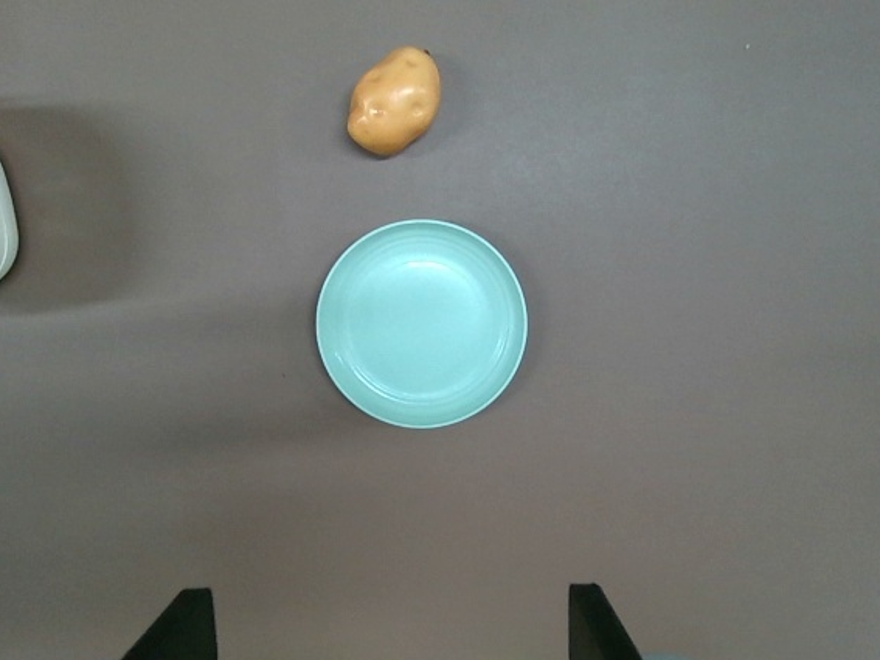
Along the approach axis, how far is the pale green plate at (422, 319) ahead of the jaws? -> 41.8 cm.
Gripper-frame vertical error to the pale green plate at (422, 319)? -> Up by 5.2 cm.
